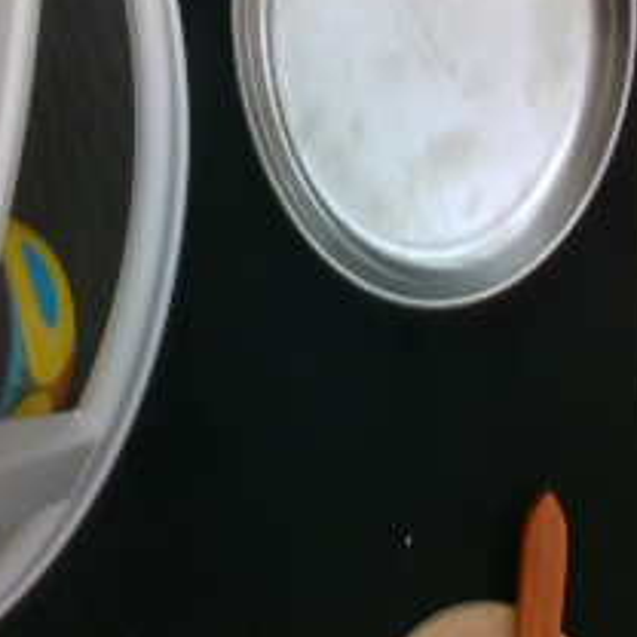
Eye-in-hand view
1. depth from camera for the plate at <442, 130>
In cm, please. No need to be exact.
The image puts the plate at <442, 130> at a depth of 32 centimetres.
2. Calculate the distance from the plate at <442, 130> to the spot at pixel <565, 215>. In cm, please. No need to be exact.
The direct distance between the plate at <442, 130> and the spot at pixel <565, 215> works out to 6 centimetres.
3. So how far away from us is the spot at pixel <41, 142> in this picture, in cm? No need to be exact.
Measured from the camera, the spot at pixel <41, 142> is 32 centimetres away.
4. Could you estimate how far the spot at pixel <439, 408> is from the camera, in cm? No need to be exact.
The depth of the spot at pixel <439, 408> is 32 centimetres.
